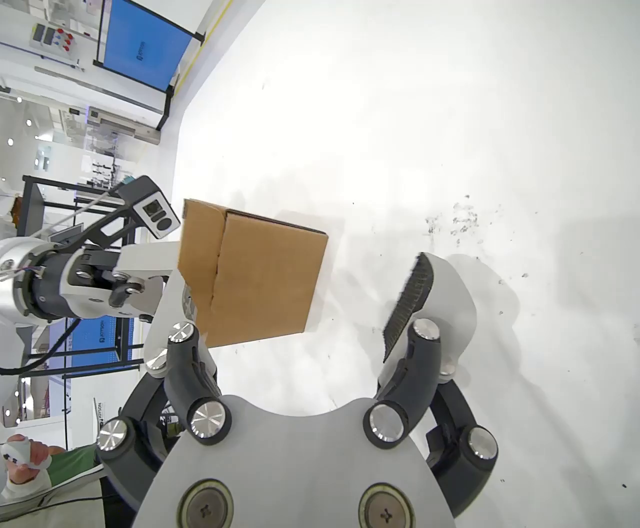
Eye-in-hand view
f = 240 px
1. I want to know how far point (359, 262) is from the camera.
15.6 centimeters
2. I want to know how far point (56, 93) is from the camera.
274.1 centimeters
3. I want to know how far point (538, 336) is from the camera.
8.9 centimeters
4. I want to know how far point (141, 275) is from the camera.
15.5 centimeters
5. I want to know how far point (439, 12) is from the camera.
12.6 centimeters
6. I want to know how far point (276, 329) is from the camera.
17.1 centimeters
